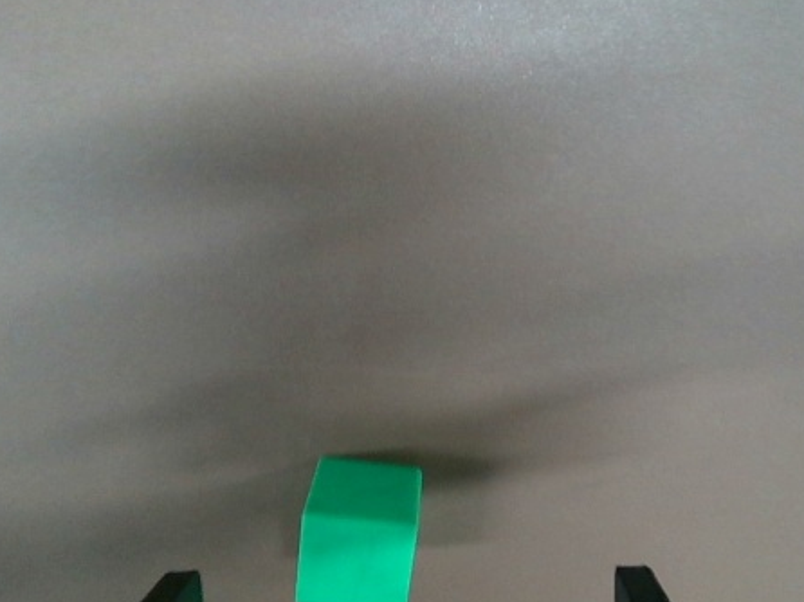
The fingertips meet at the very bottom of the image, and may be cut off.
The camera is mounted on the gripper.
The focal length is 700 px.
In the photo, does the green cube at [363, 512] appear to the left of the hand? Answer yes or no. Yes
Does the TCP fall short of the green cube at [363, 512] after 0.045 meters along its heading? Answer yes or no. Yes
